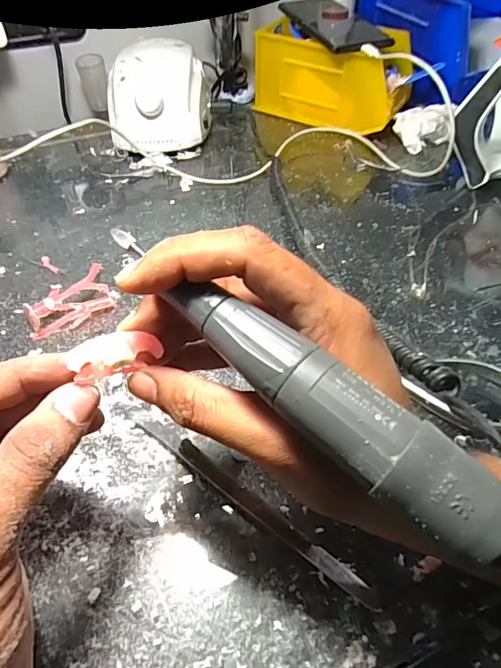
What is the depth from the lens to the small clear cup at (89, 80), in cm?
50.8
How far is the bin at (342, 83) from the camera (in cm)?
53.4
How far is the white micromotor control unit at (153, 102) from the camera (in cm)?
49.8
